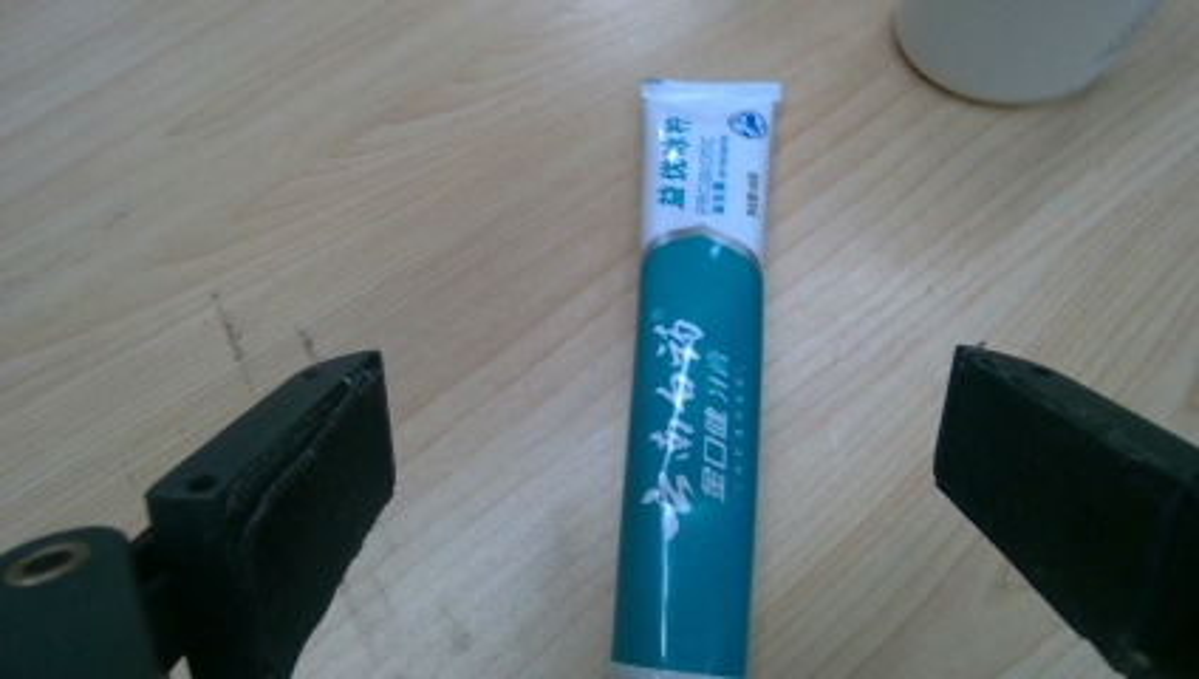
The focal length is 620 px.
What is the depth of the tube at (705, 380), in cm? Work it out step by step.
Real span ≈ 3.1 cm
Endpoints: (634, 377), (758, 383)
Span in pixels = √((758 - 634)² + (383 - 377)²) = 124 px
Depth = focal length · real span / span in pixels = 620 · 3.1 / 124 = 15.5 cm
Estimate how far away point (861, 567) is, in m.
0.152
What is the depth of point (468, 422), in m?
0.178
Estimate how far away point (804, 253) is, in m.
0.187
